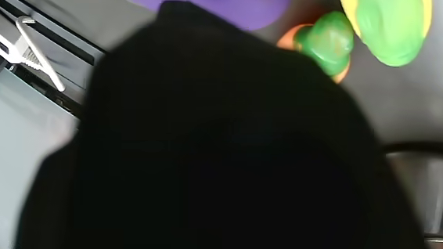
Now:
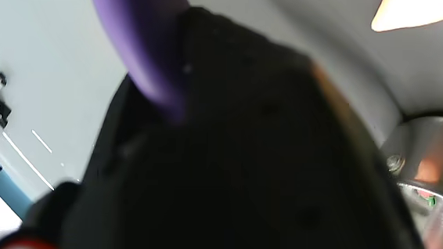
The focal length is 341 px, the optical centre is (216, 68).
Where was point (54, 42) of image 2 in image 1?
[12, 182]
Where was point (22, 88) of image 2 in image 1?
[1, 228]
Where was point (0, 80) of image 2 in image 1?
out of view
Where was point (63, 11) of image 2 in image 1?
[9, 152]
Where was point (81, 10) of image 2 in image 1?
[24, 146]
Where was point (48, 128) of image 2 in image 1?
out of view
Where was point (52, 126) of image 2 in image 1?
out of view
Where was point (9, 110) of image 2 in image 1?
out of view
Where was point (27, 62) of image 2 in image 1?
out of view
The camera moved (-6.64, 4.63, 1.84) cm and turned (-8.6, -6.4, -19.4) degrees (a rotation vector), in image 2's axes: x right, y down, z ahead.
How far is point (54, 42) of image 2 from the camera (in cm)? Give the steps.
In image 1: (12, 182)
Lens distortion: too large to triangulate
Depth ≈ 48.0 cm
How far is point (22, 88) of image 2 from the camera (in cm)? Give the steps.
In image 1: (1, 228)
Lens distortion: too large to triangulate
Depth ≈ 44.5 cm
